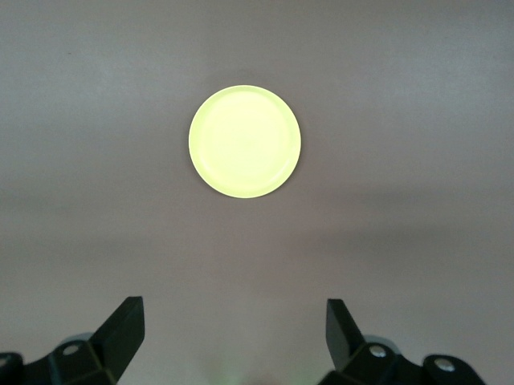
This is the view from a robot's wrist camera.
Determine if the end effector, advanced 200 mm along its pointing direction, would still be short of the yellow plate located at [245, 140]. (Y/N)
Y.
